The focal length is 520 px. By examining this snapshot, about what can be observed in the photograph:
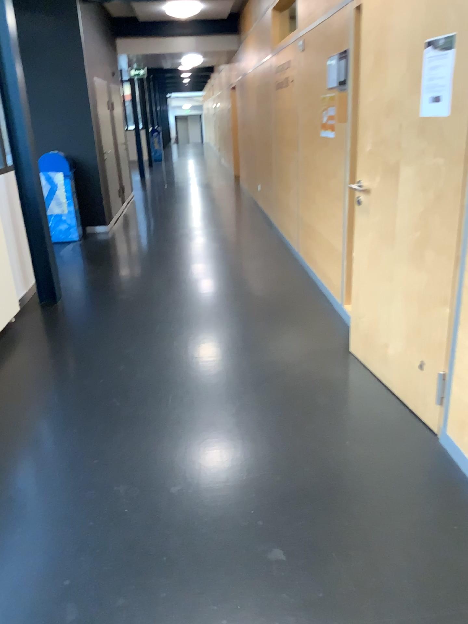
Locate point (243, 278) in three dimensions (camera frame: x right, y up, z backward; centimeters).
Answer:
(10, 26, -483)

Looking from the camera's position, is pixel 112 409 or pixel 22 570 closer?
pixel 22 570

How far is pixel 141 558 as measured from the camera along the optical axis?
1797 mm

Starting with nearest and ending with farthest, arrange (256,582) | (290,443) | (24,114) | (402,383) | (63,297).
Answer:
1. (256,582)
2. (290,443)
3. (402,383)
4. (24,114)
5. (63,297)

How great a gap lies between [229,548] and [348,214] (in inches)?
76.1

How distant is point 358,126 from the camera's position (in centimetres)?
281

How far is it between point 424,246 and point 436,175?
0.32 metres

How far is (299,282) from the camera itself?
4730mm

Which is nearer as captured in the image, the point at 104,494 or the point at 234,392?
the point at 104,494

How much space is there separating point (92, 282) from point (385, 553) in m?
3.55

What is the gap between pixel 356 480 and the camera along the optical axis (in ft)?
6.99

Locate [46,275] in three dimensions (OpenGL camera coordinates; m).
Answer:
(-1.66, 0.26, -4.59)

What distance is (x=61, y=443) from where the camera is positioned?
2465 mm

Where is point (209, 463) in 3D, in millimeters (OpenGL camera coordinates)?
(-104, -701, -2293)

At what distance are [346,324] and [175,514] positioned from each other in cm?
190

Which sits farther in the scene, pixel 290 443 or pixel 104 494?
pixel 290 443

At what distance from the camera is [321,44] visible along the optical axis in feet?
12.8

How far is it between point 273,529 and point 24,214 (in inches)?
137

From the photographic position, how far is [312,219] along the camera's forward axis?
4488mm

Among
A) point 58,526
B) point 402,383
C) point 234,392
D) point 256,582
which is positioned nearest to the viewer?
point 256,582

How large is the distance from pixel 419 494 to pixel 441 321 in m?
0.74

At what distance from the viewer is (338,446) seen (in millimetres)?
2357

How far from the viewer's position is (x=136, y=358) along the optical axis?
3.30 m
